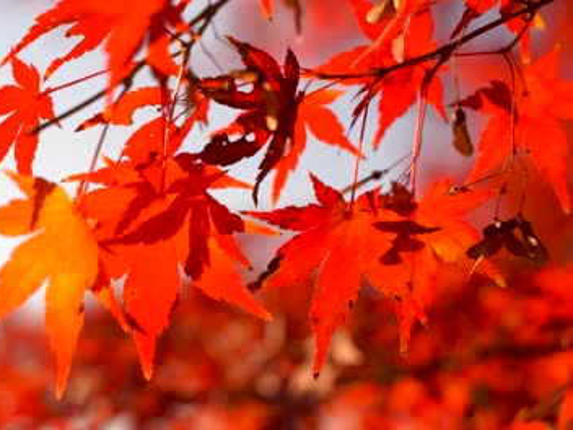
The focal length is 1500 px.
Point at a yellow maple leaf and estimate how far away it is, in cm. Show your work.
Location: (43, 263)
Endpoints: (31, 178), (59, 396)
Apparent size = sqrt((59 - 31)**2 + (396 - 178)**2) = 220 px
True size ~ 6.0 cm
Depth = focal length * true size / apparent size = 1500 * 6.0 / 220 = 40.9 cm
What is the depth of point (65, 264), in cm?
41.2
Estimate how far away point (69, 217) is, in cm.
41.4
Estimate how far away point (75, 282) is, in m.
0.41
